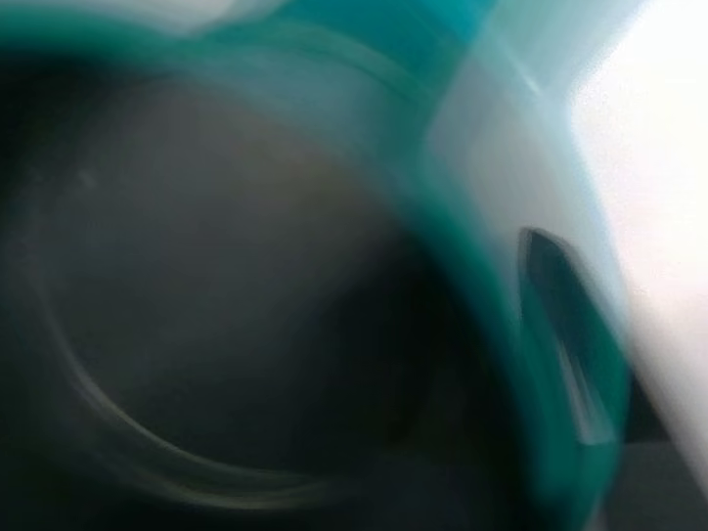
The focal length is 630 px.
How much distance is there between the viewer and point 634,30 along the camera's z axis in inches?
5.29

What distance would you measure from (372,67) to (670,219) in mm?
88

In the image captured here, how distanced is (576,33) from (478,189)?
0.197 feet

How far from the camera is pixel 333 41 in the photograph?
9.9 cm

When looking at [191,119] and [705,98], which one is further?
[705,98]

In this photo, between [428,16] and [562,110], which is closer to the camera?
[428,16]

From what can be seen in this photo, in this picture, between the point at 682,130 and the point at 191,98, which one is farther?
the point at 682,130

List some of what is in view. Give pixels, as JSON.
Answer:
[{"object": "teal wall", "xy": [544, 427]}]

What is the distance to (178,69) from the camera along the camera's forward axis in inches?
4.06

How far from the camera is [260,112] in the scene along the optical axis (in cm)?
10.3

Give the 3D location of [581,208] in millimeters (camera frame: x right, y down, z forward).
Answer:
(46, -12, 124)

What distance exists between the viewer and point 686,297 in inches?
5.79

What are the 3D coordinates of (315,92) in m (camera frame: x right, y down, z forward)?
(-0.006, -0.027, 0.101)

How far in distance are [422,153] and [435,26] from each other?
1.9 cm

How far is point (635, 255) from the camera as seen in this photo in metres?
0.147

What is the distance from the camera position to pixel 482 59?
97mm

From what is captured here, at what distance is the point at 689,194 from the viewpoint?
0.464 feet
